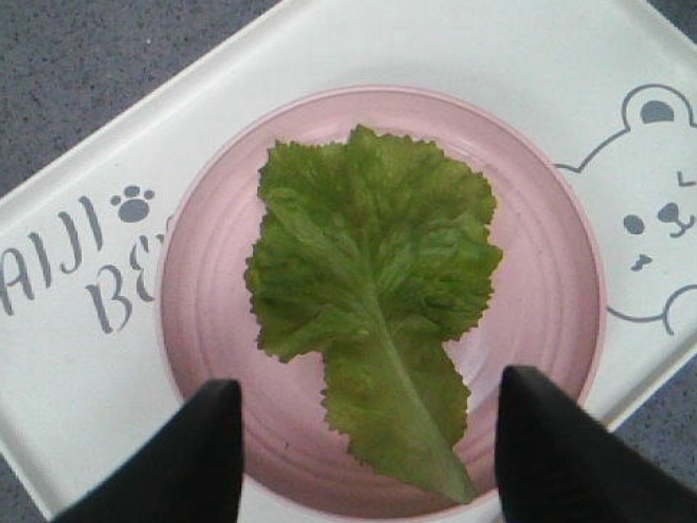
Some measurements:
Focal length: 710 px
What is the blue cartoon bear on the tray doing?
The cartoon bear isn't blue; it is drawn in grey lines, and only its head and part of its body are in view.
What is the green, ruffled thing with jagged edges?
It is a leaf that looks like lettuce.
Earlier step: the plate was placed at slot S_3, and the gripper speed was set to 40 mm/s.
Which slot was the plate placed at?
The plate was placed at slot S_3.
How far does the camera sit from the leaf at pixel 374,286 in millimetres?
312 millimetres
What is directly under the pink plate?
A white tray.
